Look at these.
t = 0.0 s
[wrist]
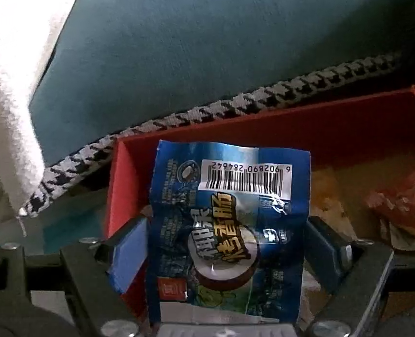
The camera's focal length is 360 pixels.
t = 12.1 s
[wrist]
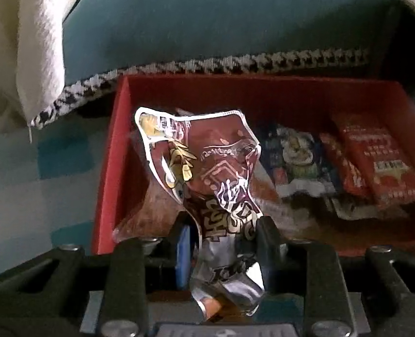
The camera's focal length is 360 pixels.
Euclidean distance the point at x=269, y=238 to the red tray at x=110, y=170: 160 mm
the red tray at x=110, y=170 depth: 248 mm
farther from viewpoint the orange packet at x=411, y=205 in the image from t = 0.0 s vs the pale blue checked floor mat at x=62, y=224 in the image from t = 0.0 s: The pale blue checked floor mat
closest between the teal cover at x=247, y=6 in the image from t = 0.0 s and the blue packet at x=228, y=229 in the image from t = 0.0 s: The blue packet
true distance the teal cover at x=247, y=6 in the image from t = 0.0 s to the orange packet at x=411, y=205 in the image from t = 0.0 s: 189 mm
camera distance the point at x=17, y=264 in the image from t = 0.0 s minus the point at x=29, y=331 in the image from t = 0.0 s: 25 mm
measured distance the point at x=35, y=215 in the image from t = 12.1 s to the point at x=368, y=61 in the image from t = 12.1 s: 397 mm
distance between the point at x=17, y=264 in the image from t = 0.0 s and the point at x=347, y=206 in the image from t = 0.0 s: 247 mm
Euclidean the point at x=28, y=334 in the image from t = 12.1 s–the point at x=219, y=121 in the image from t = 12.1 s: 124 mm
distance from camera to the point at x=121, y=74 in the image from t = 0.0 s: 244 mm
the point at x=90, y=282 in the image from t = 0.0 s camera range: 80 mm
